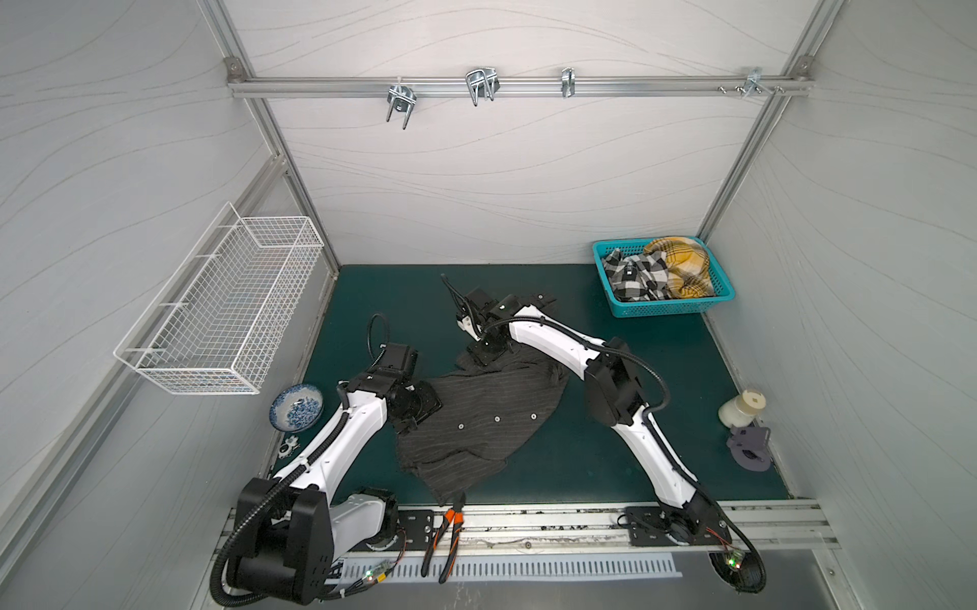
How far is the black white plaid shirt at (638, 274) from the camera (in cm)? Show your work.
Edge pixels: (608, 275), (667, 273)
Real span ≈ 17.5 cm
Span in the image = sqrt((667 - 608)^2 + (275 - 273)^2) = 59 px
Focal length ≈ 370 px
Depth = focal length * real span / span in the image = 370 * 17.5 / 59 = 109.7 cm
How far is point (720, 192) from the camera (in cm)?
107.0
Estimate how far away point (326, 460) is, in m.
0.462
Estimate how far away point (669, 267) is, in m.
1.117
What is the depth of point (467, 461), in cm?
80.5
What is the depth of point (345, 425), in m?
0.517
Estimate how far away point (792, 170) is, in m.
0.852
